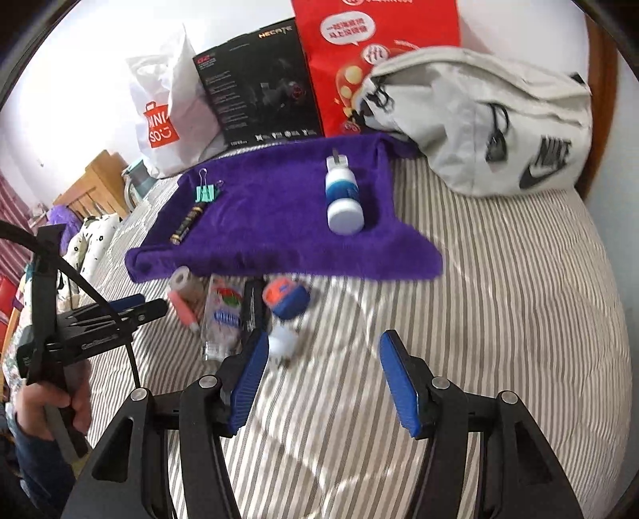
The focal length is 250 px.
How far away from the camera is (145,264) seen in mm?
266

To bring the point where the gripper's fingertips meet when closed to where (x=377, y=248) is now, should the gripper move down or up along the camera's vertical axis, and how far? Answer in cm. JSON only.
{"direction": "up", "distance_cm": 5.5}

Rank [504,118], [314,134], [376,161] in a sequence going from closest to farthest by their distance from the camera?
[504,118], [376,161], [314,134]

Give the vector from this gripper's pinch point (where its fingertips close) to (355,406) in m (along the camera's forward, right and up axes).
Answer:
(0.033, 0.022, -0.064)

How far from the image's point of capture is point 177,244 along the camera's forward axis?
1.001 feet

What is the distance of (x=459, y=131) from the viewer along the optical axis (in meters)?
0.195

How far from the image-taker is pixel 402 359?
3.52 inches

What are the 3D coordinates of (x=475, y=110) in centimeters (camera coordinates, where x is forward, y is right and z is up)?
(17.0, 14.9, 15.9)

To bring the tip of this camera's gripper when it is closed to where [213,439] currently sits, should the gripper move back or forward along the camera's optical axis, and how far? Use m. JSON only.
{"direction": "back", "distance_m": 0.079}

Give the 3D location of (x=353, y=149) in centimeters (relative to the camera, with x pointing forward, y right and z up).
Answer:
(31.7, 4.1, 17.4)

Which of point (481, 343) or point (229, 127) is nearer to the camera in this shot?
point (481, 343)

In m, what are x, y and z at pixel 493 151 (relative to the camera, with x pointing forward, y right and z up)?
(0.189, 0.176, 0.126)

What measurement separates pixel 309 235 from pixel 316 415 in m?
0.176

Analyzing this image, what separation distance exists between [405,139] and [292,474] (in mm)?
407

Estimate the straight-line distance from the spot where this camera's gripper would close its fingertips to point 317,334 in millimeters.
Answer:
75

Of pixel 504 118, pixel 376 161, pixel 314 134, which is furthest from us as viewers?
pixel 314 134

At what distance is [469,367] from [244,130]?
20.08 inches

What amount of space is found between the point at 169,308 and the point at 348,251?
220 mm

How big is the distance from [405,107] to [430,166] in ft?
0.284

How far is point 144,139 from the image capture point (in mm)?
380

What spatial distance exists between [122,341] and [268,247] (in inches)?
6.09

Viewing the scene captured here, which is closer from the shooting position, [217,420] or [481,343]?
[217,420]

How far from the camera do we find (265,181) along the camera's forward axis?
341 millimetres

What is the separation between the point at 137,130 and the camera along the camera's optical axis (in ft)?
1.201

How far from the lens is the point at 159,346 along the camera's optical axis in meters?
0.223

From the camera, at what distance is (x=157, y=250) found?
0.284 m

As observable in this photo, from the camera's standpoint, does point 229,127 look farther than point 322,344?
Yes
